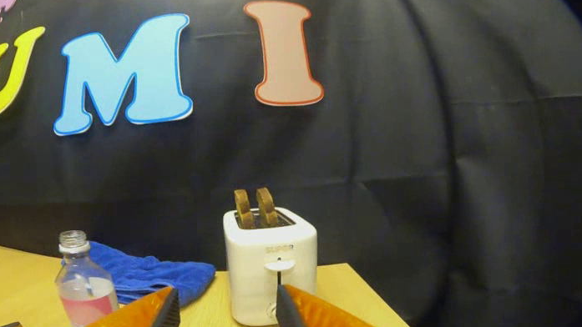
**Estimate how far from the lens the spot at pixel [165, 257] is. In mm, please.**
500mm

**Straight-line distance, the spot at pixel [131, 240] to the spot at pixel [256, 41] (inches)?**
23.0in

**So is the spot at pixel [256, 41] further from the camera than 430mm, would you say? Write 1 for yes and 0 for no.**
1

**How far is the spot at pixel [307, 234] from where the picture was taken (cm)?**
33.4cm

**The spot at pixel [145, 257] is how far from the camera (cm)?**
47.8cm

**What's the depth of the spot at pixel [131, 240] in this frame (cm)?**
48.2cm

